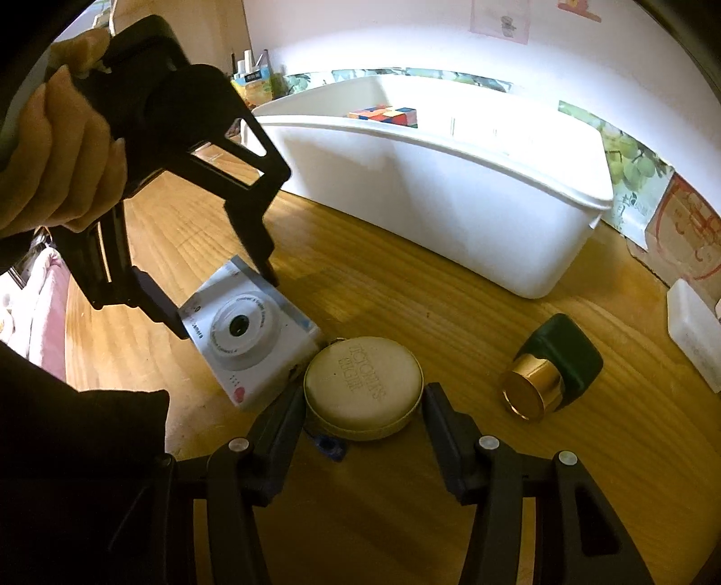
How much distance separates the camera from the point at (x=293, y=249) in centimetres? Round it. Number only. 20
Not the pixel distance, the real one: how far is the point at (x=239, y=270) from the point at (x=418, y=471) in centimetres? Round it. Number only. 15
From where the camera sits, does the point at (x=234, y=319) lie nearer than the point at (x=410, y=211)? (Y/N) Y.
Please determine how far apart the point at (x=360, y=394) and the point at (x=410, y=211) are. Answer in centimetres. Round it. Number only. 12
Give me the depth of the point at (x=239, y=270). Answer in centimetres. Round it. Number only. 16
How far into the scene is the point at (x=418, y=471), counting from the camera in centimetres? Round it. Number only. 11
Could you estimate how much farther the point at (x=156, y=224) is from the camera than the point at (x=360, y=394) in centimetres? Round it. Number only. 16
